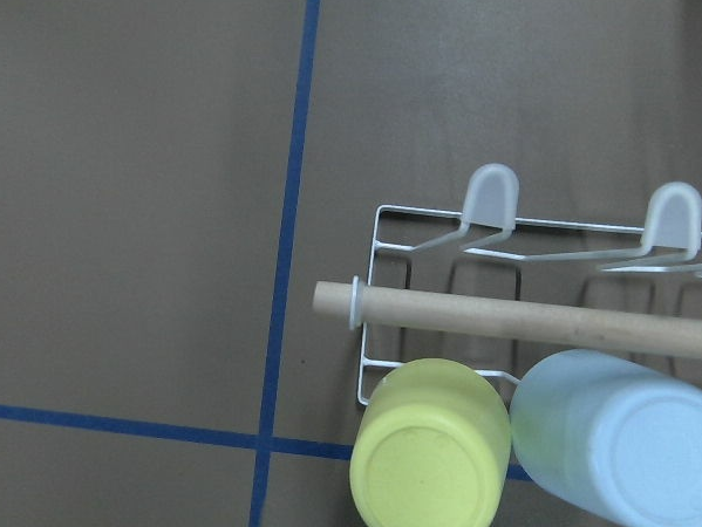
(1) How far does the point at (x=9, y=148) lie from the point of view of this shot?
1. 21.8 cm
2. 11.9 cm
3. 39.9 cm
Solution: 3
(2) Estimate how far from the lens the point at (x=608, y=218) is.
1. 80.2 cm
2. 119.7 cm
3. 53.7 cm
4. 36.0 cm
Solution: 4
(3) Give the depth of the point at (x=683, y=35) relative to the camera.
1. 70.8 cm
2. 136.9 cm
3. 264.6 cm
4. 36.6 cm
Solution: 4
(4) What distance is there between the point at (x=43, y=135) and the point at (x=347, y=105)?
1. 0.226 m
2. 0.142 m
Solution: 1
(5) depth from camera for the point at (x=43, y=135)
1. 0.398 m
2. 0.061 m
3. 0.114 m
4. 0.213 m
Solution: 1
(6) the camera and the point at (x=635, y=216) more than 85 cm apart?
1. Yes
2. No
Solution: 2
